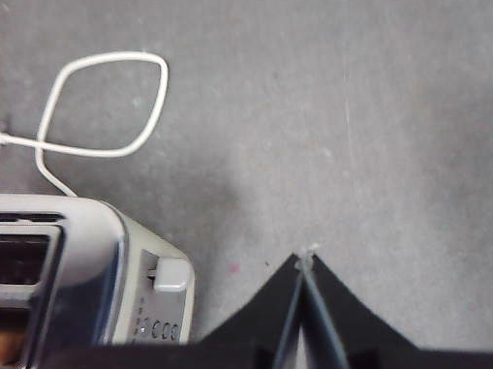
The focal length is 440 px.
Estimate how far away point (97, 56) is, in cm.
60.4
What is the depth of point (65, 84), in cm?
59.4
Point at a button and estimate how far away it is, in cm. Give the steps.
Pixel: (172, 273)
Endpoints: (154, 274), (189, 275)
Apparent size = sqrt((189 - 154)^2 + (275 - 274)^2) = 35 px
Real size: about 2.8 cm
Distance = focal length * real size / apparent size = 440 * 2.8 / 35 = 35.2 cm
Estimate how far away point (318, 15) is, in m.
0.602
